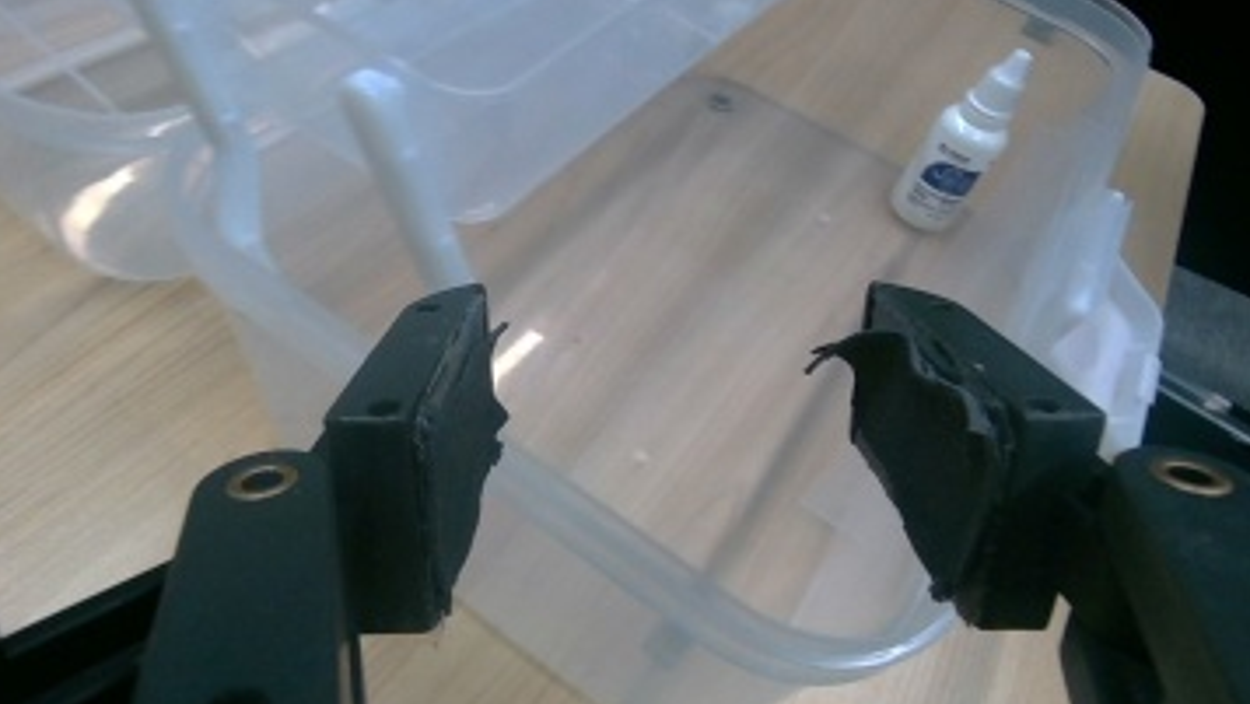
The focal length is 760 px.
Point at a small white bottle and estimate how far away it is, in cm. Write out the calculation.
Position in the image: (961, 145)
Edges: (914, 221), (1024, 51)
Span in the image = √((1024 − 914)² + (221 − 51)²) = 202 px
Real span ≈ 8.2 cm
Distance from the camera = focal length × real span / span in the image = 760 × 8.2 / 202 = 30.9 cm
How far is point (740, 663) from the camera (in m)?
0.128
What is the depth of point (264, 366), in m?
0.194
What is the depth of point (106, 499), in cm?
21.8
